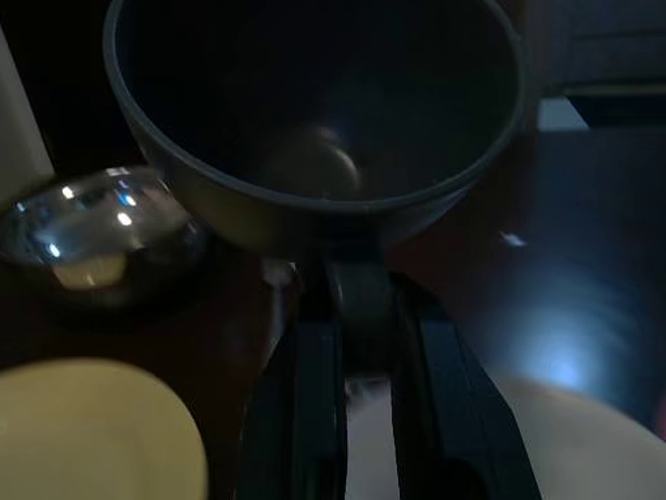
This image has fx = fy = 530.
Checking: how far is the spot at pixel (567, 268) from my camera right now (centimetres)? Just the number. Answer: 37.5
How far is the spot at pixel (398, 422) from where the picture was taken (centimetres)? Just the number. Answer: 8.9
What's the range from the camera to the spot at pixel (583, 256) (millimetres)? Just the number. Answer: 385
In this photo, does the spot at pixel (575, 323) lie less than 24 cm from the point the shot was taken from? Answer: nope
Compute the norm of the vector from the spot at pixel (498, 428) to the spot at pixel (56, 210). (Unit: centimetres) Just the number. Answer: 42.9
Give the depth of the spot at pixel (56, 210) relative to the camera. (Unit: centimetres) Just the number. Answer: 41.7
